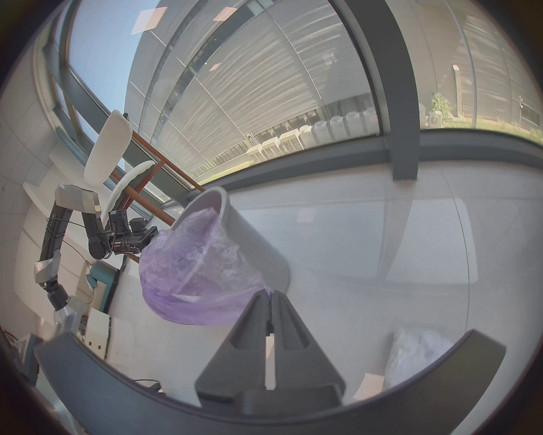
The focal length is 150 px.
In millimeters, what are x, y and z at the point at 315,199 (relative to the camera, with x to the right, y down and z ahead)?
(136, -57, 443)

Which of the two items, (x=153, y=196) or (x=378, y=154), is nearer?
(x=378, y=154)

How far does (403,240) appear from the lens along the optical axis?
239 mm

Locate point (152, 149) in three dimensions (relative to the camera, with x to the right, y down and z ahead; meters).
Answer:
(-0.636, -0.364, 0.611)

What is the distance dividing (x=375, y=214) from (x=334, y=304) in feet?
0.73

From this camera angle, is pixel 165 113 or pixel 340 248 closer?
pixel 340 248

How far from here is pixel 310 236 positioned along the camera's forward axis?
1.247 feet

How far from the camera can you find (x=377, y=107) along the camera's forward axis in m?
0.29

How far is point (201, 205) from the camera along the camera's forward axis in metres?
0.29

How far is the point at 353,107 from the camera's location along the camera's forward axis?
1.108 ft

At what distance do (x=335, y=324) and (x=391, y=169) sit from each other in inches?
16.03

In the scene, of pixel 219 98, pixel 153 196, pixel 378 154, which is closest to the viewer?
pixel 378 154

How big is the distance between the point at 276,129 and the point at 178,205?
4.756 feet

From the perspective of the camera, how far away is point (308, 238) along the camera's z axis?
380mm

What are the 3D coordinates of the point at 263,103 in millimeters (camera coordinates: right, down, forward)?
(-26, -404, 439)

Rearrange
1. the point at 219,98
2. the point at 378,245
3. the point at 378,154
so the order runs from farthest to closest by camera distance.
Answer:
the point at 219,98, the point at 378,154, the point at 378,245

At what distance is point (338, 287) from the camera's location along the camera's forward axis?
0.882ft

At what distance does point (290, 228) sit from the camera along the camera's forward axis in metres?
0.43

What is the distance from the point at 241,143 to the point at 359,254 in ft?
2.12

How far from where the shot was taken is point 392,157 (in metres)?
0.28

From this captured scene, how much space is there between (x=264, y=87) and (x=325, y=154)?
30.5 centimetres

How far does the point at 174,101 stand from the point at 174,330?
40.50 inches

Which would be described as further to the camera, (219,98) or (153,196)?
(153,196)
